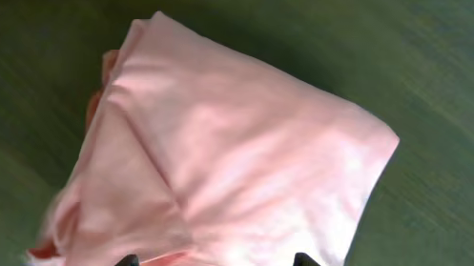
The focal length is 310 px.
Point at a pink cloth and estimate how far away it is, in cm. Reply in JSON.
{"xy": [234, 159], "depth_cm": 21.2}
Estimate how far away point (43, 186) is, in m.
0.269
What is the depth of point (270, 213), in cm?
21.8
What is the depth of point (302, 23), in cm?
31.3
